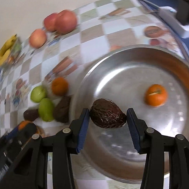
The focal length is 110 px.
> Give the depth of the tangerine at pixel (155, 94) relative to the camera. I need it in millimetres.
Approximately 143 millimetres
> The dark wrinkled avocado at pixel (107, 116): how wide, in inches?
Approximately 1.5 inches
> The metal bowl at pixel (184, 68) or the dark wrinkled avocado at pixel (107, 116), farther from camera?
The metal bowl
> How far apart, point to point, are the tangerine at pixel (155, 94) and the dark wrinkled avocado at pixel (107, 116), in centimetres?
Approximately 8.2 centimetres
